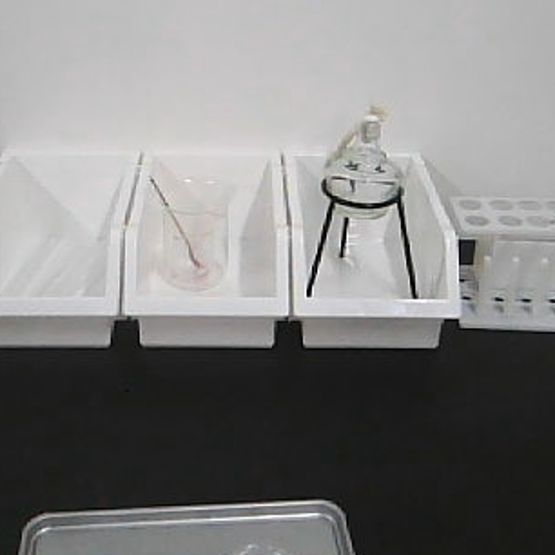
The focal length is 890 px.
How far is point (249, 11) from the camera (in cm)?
94.1
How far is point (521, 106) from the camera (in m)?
0.983
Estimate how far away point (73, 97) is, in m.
0.982
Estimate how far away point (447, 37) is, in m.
0.947
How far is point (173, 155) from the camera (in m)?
1.004
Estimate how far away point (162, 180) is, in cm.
100.2
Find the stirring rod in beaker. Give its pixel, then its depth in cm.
(187, 242), 98.8 cm
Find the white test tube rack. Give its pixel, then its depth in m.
(550, 263), 0.925 m
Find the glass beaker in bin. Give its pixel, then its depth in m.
(194, 205), 1.015 m
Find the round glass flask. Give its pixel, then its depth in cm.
(365, 180), 90.6 cm
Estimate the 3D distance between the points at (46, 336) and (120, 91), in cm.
28.3
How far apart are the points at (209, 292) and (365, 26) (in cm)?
32.8
